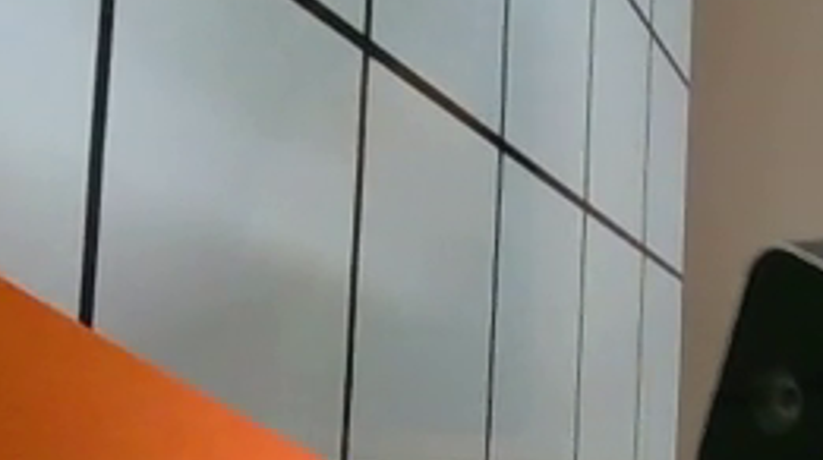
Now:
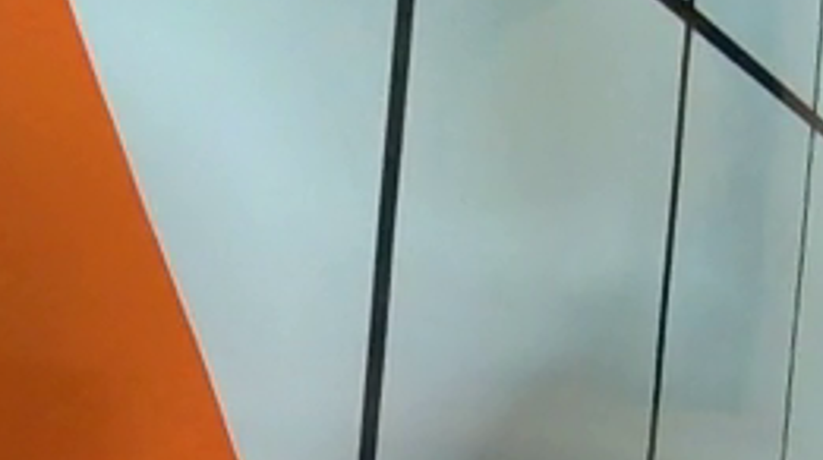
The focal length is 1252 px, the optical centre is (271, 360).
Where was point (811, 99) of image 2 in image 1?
[498, 126]
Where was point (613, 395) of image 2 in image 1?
[313, 330]
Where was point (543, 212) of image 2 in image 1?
[241, 179]
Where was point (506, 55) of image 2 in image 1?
[202, 60]
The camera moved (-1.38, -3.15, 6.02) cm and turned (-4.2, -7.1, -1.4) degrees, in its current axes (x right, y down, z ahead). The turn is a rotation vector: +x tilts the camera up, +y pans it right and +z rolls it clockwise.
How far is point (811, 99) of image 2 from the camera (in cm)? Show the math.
Same point in image 1: (498, 126)
Lens distortion: small
With the camera's turn undone = (498, 126) rotated by (4.2, 7.1, 1.4) degrees = (675, 28)
Shift in x = 675 - 811 = -136 px
Pixels from centre = 675 - 271 = 404 px
Depth = (focal length · move right - pixels from centre · move ahead) / shift = (1252 · (-1.38) - 404 · 6.02) / (-136) = (-1727.76 - 2432.08) / (-136) = -4159.84 / (-136) = 30.6 cm
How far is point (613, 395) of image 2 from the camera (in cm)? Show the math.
Same point in image 1: (313, 330)
Lens distortion: small
With the camera's turn undone = (313, 330) rotated by (4.2, 7.1, 1.4) degrees = (472, 240)
Shift in y = 240 - 395 = -155 px
Pixels from centre = 240 - 360 = -120 px
Depth = (focal length · move down - pixels from centre · move ahead) / shift = (1252 · (-3.15) - (-120) · 6.02) / (-155) = (-3943.8 - (-722.4)) / (-155) = -3221.4 / (-155) = 20.8 cm
